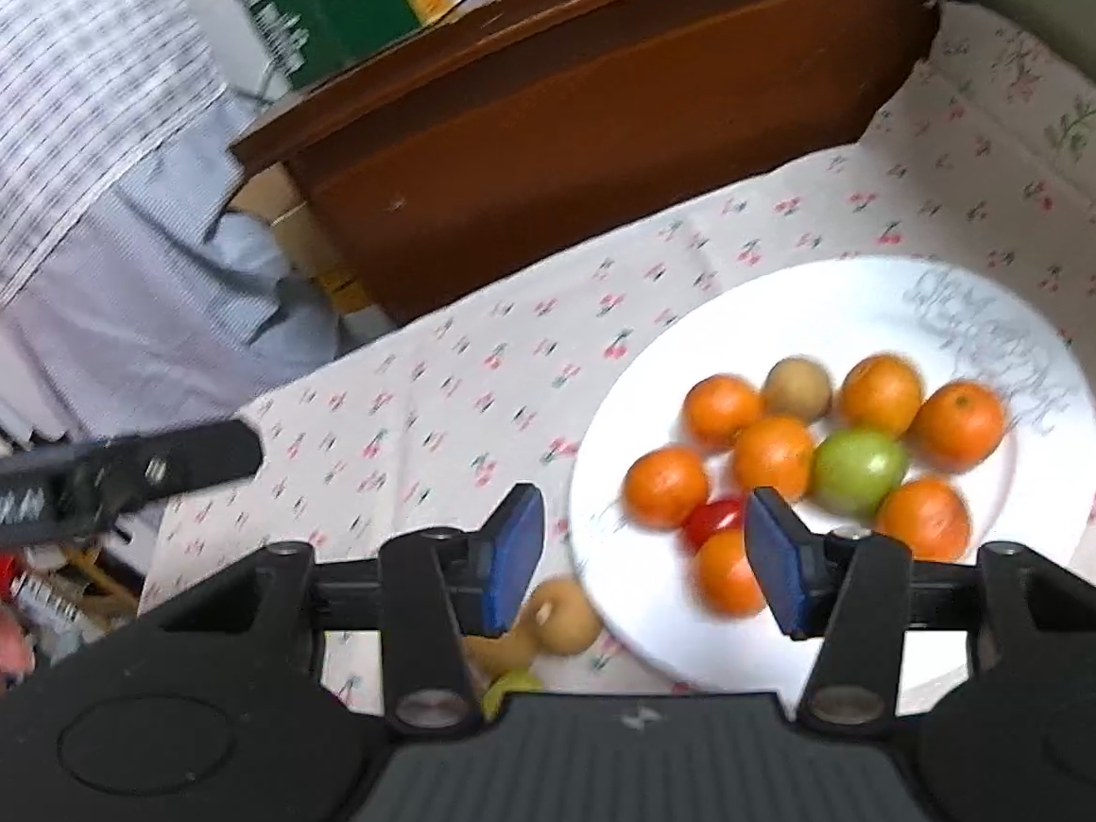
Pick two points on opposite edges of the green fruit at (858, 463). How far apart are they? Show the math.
Real size ≈ 3.2 cm
Opposite edges: (824, 506), (883, 434)
Apparent size = √((883 − 824)² + (506 − 434)²) = 93 px
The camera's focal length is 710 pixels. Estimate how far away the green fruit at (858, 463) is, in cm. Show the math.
Distance from the camera = focal length × real size / apparent size = 710 × 3.2 / 93 = 24.4 cm
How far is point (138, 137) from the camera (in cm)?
53.9
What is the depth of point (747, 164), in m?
0.443
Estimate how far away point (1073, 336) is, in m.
0.255
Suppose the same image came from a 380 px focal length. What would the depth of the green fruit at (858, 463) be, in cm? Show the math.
Distance from the camera = focal length × real size / apparent size = 380 × 3.2 / 93 = 13.1 cm
